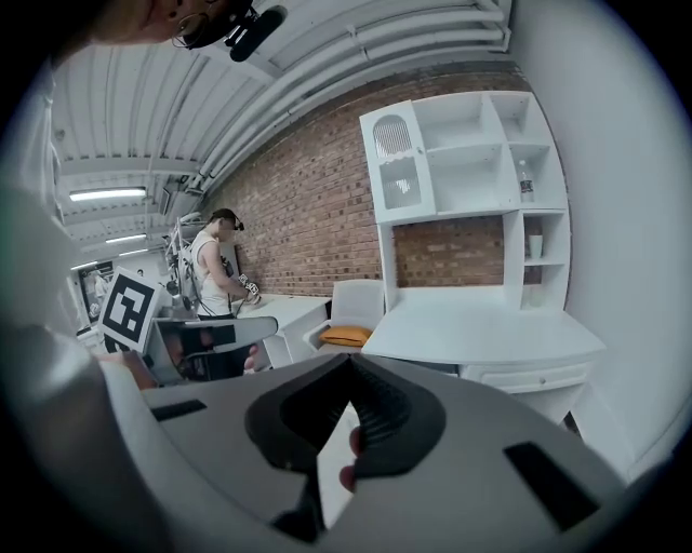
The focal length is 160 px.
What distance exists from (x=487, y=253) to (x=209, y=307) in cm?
197.9

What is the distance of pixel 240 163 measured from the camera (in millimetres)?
1782

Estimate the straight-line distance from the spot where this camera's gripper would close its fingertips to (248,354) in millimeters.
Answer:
145

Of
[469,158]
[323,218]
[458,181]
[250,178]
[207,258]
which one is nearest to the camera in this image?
[469,158]

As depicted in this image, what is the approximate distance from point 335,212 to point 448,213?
863 millimetres

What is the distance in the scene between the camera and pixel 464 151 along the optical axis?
60.5 cm

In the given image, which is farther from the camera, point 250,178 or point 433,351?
point 250,178

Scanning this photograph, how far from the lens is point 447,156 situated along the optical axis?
2.168 feet

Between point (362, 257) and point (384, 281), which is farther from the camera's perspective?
point (362, 257)

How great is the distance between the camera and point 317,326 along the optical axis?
1253 mm

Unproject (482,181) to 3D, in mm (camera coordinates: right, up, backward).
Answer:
(782, 547, -719)

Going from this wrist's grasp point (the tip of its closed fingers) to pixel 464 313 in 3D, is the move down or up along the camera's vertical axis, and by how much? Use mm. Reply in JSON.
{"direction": "down", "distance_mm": 143}

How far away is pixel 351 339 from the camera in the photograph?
3.634ft

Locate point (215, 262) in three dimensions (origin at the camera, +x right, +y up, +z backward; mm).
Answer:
(-960, 93, -999)

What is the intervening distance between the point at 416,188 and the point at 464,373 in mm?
808

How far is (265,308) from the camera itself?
4.493 feet

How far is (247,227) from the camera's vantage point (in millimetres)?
1916

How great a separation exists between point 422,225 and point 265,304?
150.2cm

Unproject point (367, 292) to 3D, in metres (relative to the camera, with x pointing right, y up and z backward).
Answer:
(0.141, -0.124, -1.229)

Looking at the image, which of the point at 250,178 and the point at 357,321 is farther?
the point at 250,178

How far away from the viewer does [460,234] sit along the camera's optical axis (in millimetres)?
913

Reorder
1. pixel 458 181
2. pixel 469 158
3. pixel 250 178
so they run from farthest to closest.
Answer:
pixel 250 178, pixel 458 181, pixel 469 158

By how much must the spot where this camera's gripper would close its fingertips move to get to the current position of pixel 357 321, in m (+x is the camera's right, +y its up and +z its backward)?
(0.077, -0.304, -1.151)

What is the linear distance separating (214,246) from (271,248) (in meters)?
0.747

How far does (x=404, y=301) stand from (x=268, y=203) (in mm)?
1692

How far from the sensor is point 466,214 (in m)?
0.709

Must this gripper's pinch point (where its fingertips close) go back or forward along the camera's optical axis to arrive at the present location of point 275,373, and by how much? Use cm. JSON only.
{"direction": "back", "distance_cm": 3.3}
